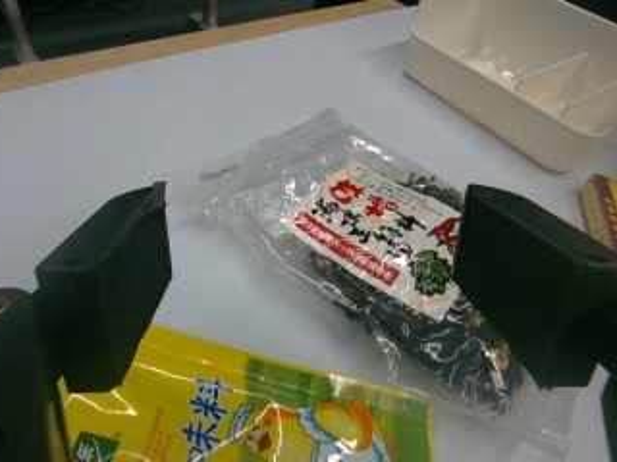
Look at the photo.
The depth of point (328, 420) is 20.4 cm.
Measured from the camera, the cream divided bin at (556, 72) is 43.1 cm away.
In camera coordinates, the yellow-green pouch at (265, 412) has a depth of 20.3 cm.
